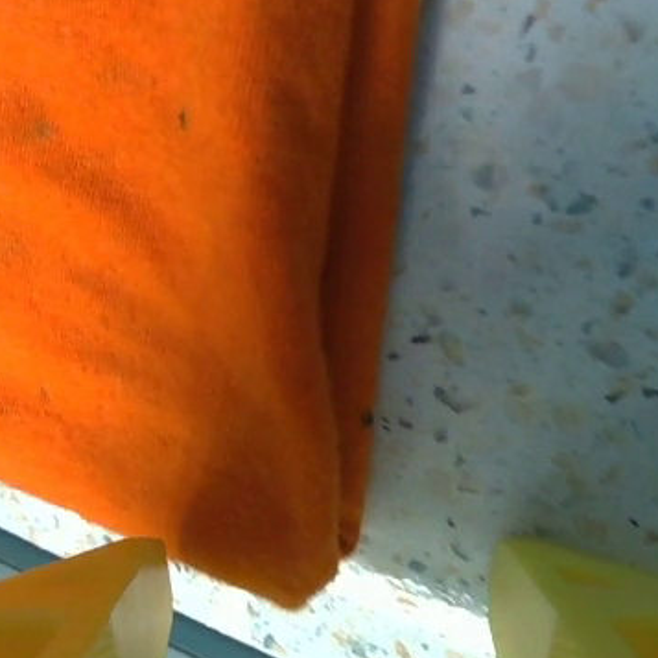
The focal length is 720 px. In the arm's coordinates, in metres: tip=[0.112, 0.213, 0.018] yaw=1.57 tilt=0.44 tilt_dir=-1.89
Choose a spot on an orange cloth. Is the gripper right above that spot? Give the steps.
Orange cloth: pixel (67, 109)
Where the gripper would land: (343, 551)
Offset right in the picture ≈ -0.039 m
Offset up in the picture ≈ 0.057 m
Picture right, in the arm's axes = (cos(yaw), sin(yaw)) = (cos(1.57), sin(1.57)) = (0.001, 1.000)
Picture up, in the arm's axes = (-sin(yaw), cos(yaw)) = (-1.000, 0.001)
Move = offset right × picture right + offset up × picture up = -0.039 × (0.001, 1.000) + 0.057 × (-1.000, 0.001) = (-0.057, -0.039) m
Target = tip + move = (0.112, 0.213) + (-0.057, -0.039) = (0.055, 0.174) m
Distance to move = √((-0.057)² + (-0.039)²) = 0.069 m
Lined up (within 0.02 m)? 0.069 ≥ 0.02, so no
